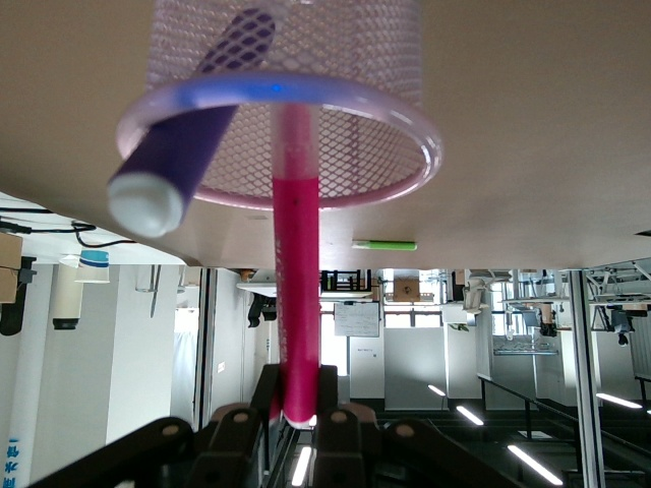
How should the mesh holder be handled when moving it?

Gently, keeping it upright.

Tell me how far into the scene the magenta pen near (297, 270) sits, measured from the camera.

0.129 m.

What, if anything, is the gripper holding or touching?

The gripper's jaws are at the end of a bright pink pen and seem to be holding it.

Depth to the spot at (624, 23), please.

0.193 m.

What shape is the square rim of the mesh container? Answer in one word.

Round

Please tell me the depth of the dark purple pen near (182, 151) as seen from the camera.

0.083 m.

